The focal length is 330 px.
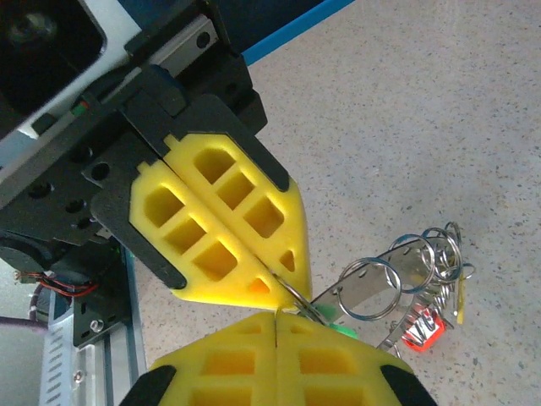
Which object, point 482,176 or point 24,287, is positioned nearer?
point 482,176

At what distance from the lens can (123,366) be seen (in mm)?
330

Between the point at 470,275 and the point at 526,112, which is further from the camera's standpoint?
the point at 526,112

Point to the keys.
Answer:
[397,263]

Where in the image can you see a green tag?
(341, 327)

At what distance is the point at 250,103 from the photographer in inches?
5.89

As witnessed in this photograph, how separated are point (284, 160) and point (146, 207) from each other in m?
0.319

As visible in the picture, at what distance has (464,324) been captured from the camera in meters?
0.244

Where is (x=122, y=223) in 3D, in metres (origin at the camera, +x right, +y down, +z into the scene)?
(-0.045, 0.005, 0.099)

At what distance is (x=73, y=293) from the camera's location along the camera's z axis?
1.217 ft

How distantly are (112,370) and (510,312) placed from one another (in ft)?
1.177

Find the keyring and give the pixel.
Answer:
(298, 297)

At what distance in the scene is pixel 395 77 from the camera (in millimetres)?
419

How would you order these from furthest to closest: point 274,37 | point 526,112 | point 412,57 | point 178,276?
point 274,37
point 412,57
point 526,112
point 178,276

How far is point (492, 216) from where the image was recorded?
279mm

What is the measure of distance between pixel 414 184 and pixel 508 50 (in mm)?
210

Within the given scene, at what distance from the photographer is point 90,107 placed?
0.107 m

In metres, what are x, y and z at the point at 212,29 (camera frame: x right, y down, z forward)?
(-0.022, -0.065, 0.121)

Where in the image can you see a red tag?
[421,331]

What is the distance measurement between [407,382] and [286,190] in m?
0.062

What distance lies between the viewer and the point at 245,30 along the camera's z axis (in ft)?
1.986
